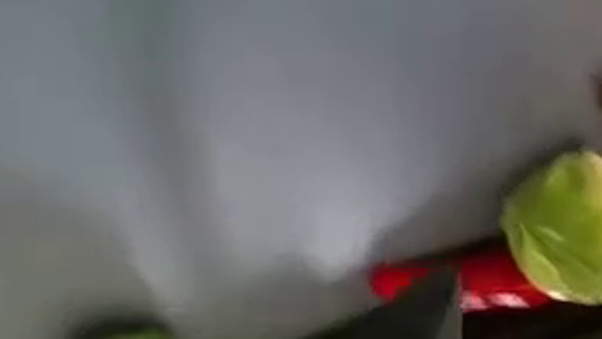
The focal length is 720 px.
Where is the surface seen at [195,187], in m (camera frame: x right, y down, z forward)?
(-0.017, 0.003, 0.132)

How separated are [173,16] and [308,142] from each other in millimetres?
33

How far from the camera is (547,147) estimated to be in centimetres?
13.3

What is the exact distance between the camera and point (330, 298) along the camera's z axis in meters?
0.168

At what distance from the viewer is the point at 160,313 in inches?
6.43

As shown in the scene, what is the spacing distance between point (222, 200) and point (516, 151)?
56 mm

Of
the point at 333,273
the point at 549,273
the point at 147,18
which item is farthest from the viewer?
the point at 333,273

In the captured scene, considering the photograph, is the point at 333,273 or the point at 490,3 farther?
the point at 333,273

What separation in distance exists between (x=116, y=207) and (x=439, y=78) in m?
0.061

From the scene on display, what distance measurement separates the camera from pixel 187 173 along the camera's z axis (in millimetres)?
129

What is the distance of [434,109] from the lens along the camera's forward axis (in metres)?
0.122

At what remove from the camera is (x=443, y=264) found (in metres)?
0.157

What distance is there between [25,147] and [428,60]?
0.063 m

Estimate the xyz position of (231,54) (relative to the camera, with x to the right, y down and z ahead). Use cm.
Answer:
(-0.9, -1.7, 11.0)

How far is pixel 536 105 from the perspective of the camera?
0.405 ft

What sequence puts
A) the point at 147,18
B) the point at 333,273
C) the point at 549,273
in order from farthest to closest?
1. the point at 333,273
2. the point at 549,273
3. the point at 147,18

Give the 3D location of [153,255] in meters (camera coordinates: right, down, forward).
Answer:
(-0.027, 0.017, 0.147)

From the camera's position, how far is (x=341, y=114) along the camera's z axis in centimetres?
12.1

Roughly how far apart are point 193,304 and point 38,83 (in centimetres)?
6.8

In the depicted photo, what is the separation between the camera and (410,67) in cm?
11.4

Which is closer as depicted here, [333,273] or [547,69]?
[547,69]

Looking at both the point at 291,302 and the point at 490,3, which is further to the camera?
the point at 291,302

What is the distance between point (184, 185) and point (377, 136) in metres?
0.034
